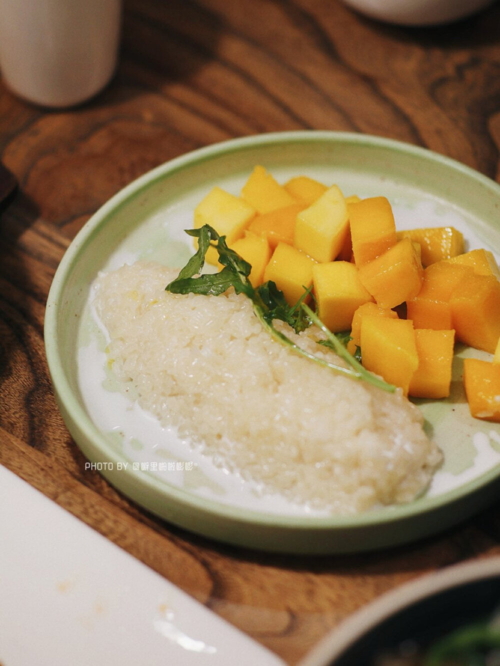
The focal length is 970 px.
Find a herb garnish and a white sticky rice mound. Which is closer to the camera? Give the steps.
Herb garnish: pixel (261, 302), depth: about 36.2 cm
White sticky rice mound: pixel (262, 397), depth: about 32.6 cm
Depths: 32.6 < 36.2
Closer to the camera: white sticky rice mound
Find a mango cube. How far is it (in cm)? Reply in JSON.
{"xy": [323, 226], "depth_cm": 36.1}
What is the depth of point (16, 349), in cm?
36.9
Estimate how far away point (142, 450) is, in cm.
33.2
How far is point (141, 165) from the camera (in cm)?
44.1
